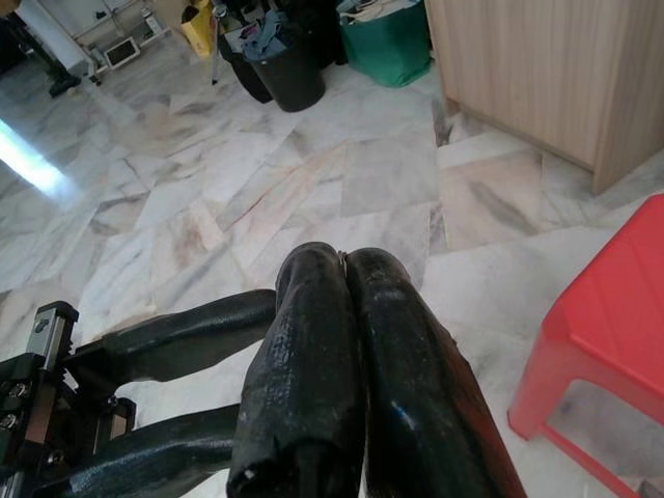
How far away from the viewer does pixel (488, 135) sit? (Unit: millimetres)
1316
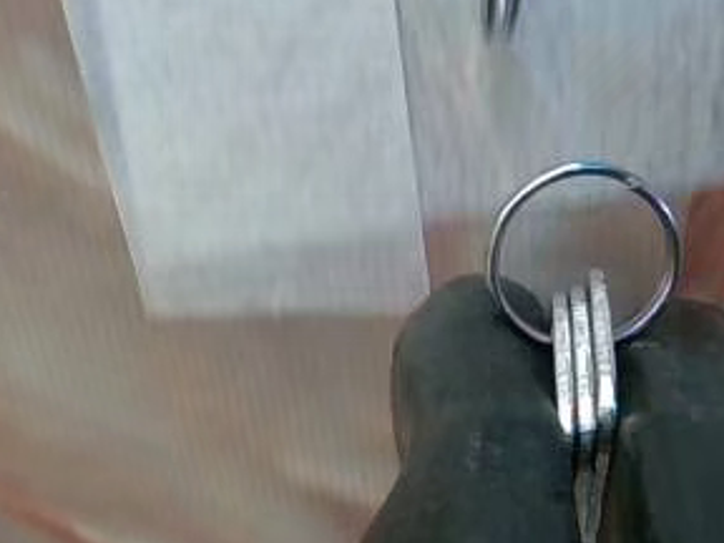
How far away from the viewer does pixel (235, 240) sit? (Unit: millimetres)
112
